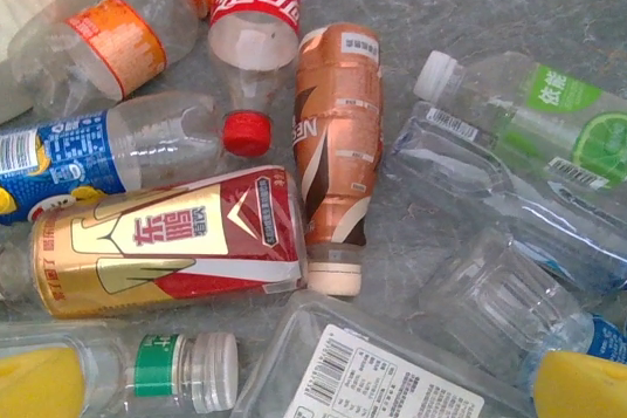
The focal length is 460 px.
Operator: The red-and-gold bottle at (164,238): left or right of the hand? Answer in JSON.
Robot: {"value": "left"}
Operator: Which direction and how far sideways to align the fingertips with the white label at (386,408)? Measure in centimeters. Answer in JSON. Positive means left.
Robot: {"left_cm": -3.7}
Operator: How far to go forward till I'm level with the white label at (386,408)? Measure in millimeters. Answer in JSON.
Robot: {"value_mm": 86}
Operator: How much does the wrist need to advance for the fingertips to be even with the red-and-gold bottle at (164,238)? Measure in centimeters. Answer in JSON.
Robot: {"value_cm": 13.3}
